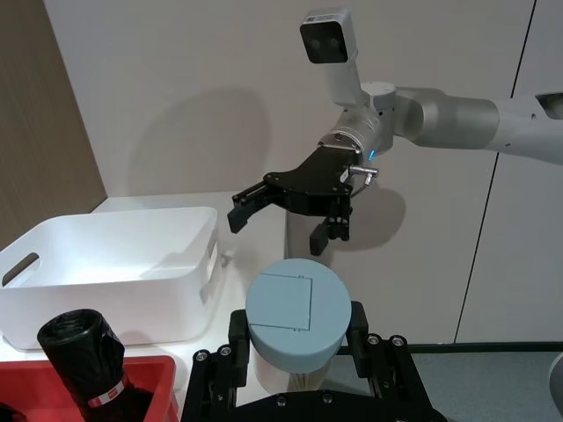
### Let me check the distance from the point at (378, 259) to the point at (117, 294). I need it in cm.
77.2

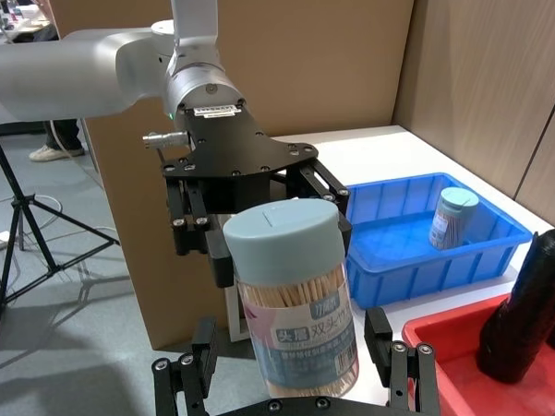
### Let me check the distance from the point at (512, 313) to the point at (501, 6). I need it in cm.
54.6

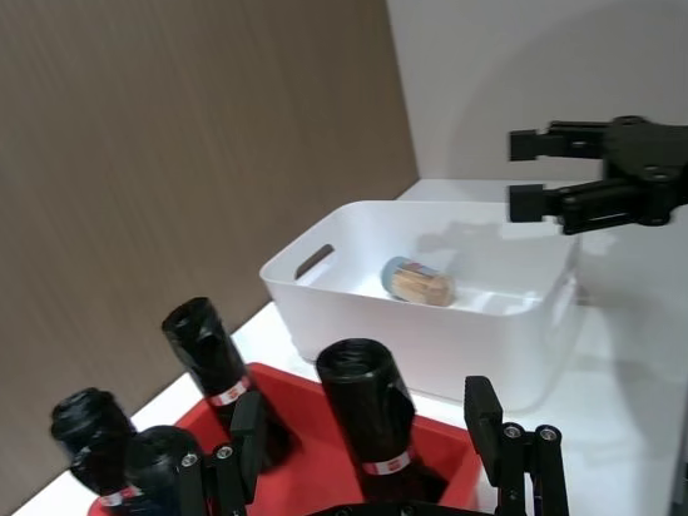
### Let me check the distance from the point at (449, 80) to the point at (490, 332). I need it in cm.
55.8

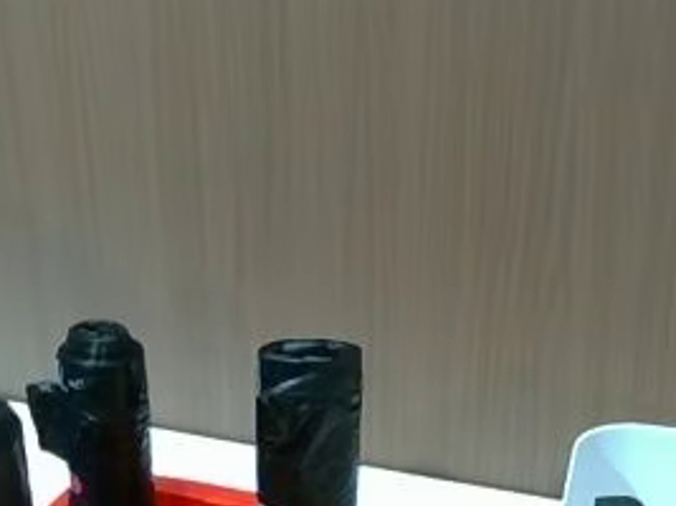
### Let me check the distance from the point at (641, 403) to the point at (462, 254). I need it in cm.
13.6

